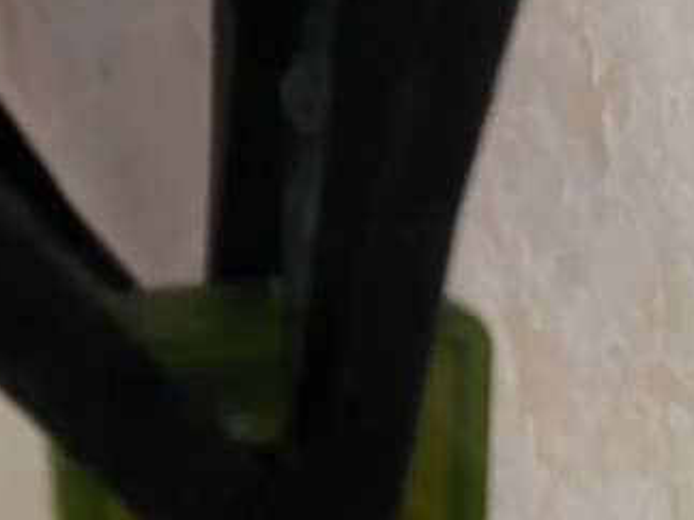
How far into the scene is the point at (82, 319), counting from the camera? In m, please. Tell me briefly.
It's about 0.071 meters away.
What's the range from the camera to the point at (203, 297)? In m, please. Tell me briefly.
The point at (203, 297) sits about 0.101 meters away.
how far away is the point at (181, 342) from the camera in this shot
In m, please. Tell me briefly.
0.097 meters from the camera.
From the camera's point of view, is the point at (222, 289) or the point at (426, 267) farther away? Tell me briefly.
The farther one is the point at (222, 289).
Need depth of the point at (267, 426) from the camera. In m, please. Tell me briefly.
About 0.098 meters from the camera.
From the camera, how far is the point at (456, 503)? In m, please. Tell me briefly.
I'd say 0.101 meters.
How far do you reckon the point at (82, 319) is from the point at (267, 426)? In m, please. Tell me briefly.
I get 0.031 meters.
